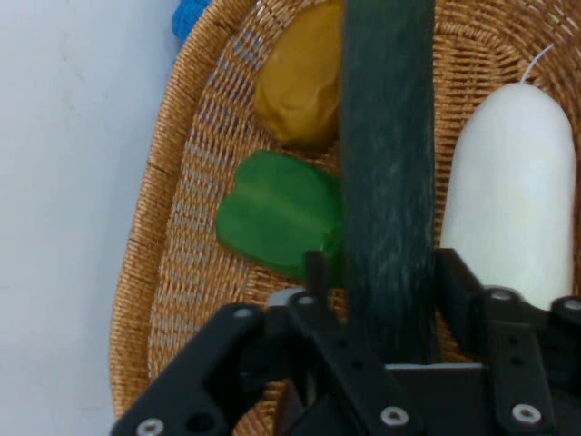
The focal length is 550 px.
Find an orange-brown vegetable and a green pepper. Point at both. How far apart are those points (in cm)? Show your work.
Orange-brown vegetable: at (296, 85), depth ≈ 31.5 cm
Green pepper: at (277, 219), depth ≈ 28.8 cm
Offset in the image plane ≈ 7.7 cm
Depth offset = 31.5 − 28.8 = 2.7 cm
Straight-line distance = √(offset in the image plane² + depth offset²) = √(7.7² + 2.7²) = 8.2 cm
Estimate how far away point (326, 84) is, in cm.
31.0
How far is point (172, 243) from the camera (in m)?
0.338
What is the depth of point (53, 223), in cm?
43.0
